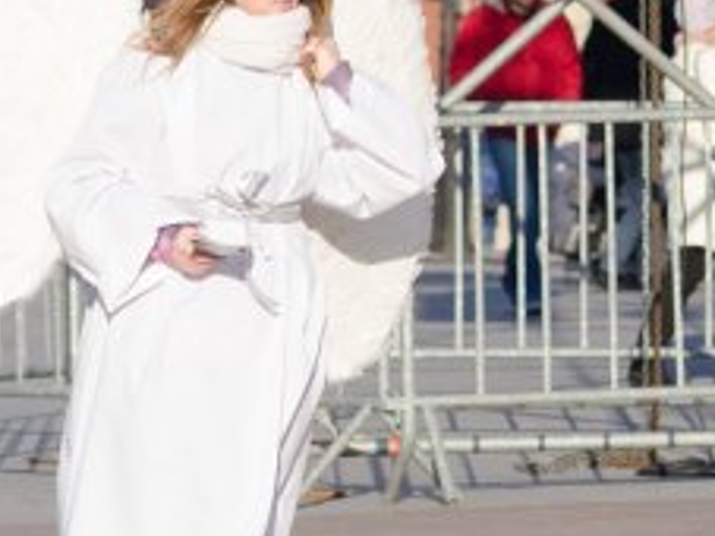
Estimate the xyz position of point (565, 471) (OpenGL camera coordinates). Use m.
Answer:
(0.64, -0.62, -16.04)

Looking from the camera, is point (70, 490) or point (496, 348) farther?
point (496, 348)

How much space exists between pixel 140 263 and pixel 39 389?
22.1ft

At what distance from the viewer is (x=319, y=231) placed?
34.4ft

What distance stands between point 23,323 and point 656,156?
2.10 metres

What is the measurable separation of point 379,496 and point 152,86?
5220mm

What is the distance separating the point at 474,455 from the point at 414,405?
1.30m

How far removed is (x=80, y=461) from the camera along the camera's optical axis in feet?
32.8

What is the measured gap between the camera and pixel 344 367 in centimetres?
1160

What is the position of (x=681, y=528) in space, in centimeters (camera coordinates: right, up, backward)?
(87, -70, -1403)

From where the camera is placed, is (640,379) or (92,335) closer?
(92,335)

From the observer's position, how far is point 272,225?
1011 cm

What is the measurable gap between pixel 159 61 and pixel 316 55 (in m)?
0.31

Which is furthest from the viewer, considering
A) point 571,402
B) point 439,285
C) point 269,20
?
point 439,285

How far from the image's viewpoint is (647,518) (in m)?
14.3

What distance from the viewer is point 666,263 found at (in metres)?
16.6

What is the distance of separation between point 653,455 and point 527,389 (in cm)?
45

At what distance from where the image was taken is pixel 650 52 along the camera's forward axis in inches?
593

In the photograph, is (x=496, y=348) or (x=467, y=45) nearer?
(x=496, y=348)

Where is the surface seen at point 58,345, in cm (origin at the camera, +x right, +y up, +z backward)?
(-97, -25, -1708)

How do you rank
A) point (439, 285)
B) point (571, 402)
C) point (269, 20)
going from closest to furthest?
1. point (269, 20)
2. point (571, 402)
3. point (439, 285)

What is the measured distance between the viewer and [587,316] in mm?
16850

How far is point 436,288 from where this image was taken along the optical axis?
68.1 ft
